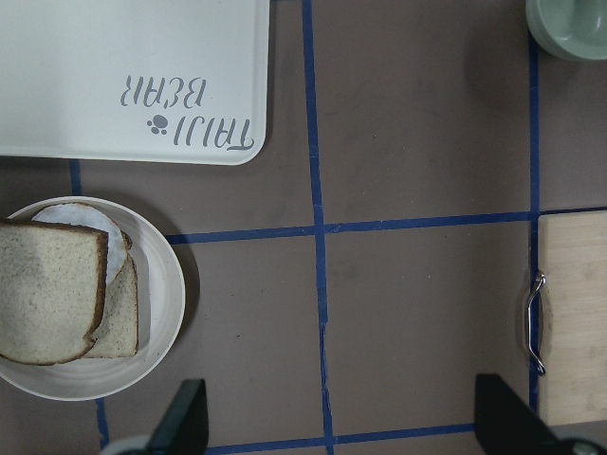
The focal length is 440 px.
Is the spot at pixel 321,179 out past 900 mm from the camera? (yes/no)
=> no
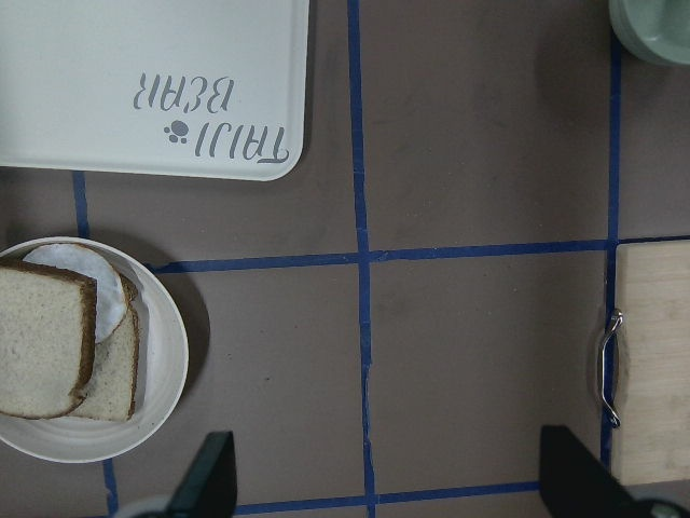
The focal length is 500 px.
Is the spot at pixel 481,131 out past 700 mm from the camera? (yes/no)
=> no
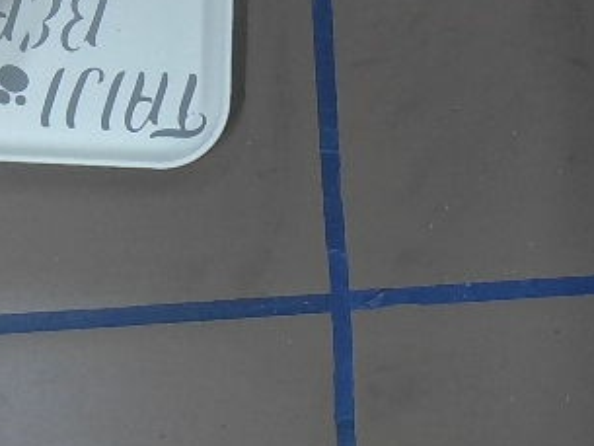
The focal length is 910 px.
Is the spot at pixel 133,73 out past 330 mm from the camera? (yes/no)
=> yes
